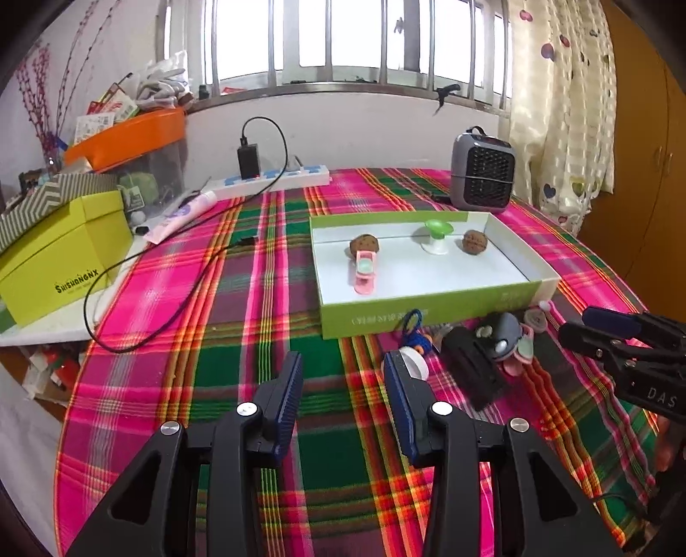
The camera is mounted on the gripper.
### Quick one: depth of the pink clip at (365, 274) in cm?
Roughly 22.2 cm.

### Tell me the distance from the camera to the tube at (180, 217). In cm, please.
Roughly 35.0 cm.

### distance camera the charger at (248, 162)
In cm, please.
Depth: 43.7 cm.

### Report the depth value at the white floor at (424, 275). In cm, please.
The white floor at (424, 275) sits about 25.8 cm away.

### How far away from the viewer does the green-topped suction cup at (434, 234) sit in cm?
Around 27.6 cm.

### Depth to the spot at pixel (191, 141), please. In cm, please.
I'd estimate 49.9 cm.

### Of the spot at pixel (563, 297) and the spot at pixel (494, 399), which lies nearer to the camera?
The spot at pixel (494, 399) is the nearer one.

